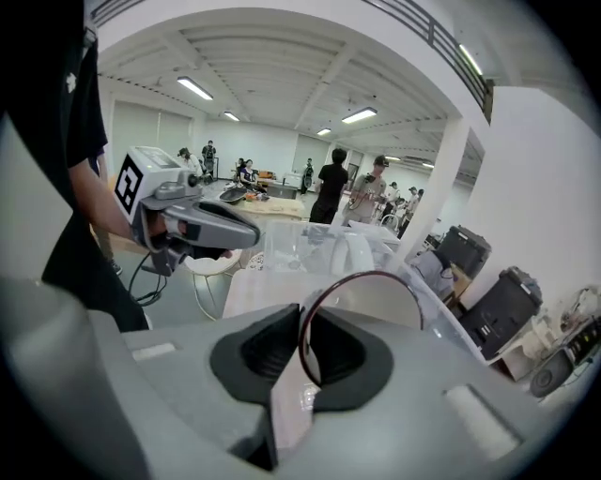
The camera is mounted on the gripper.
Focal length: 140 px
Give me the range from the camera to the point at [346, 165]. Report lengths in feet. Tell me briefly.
Close to 16.8 feet.
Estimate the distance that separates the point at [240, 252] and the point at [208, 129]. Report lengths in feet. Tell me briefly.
My estimate is 20.3 feet.
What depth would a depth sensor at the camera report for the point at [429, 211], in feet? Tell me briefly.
The point at [429, 211] sits about 4.7 feet away.
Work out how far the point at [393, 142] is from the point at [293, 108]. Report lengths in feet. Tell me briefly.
The distance is about 10.4 feet.
